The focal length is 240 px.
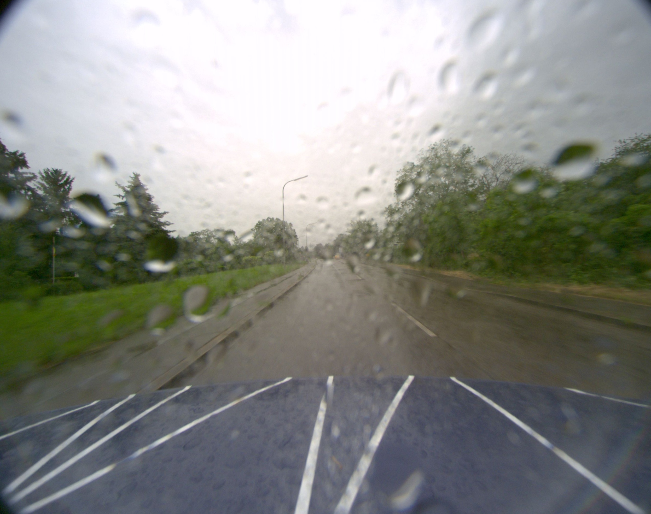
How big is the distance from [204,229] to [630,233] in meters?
82.9

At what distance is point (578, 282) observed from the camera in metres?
8.15

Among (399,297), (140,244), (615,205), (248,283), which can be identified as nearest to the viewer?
(399,297)

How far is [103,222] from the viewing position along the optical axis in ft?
63.0

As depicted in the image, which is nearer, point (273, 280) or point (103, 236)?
point (273, 280)

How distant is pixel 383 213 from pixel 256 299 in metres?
44.1

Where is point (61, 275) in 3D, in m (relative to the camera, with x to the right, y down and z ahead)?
(-39.62, 2.83, 36.90)

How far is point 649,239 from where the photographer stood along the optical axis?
21.9ft

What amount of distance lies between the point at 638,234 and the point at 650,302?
282 centimetres

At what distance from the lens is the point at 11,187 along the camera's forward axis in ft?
87.9

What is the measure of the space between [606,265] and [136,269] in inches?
1099

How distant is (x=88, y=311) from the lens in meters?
6.07

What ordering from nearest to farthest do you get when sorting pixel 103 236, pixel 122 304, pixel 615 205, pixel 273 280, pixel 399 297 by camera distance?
1. pixel 122 304
2. pixel 399 297
3. pixel 273 280
4. pixel 103 236
5. pixel 615 205

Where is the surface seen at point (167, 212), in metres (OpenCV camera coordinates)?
(-14.47, -4.09, 22.23)

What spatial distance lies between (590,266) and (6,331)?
16.1 metres

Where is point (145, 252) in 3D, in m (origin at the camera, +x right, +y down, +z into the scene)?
(-15.31, -0.36, 20.75)

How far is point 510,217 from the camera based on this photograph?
12232 mm

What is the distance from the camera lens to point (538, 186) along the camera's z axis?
1176 cm

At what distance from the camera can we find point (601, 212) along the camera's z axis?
31.9 metres

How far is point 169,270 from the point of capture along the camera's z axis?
77.9 ft

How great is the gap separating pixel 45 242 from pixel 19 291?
88.9ft

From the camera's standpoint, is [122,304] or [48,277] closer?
[122,304]

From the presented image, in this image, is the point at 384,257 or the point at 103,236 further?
the point at 384,257
